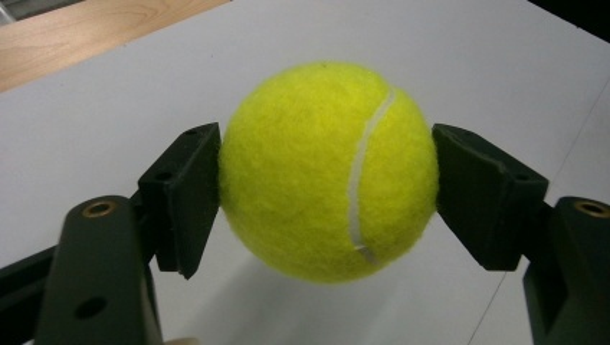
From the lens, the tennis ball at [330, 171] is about 3 inches away.
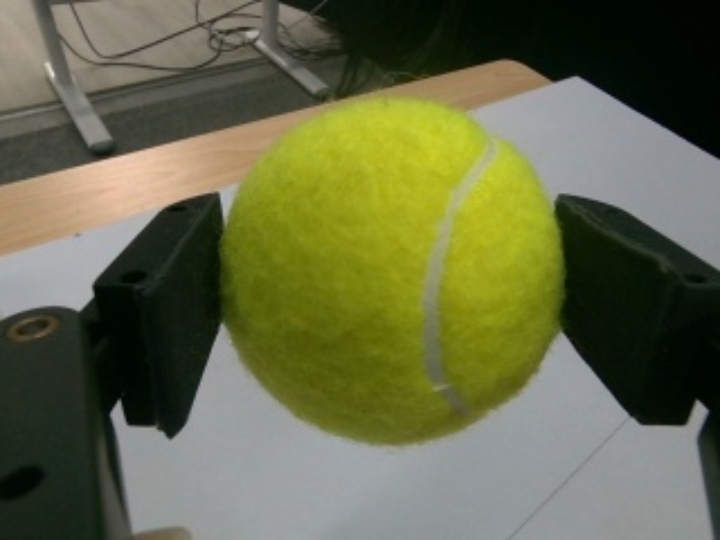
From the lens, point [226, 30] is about 84 inches away.
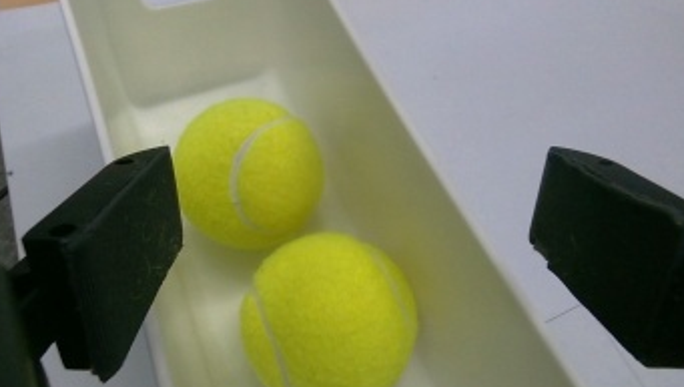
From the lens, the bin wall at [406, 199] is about 6 inches away.
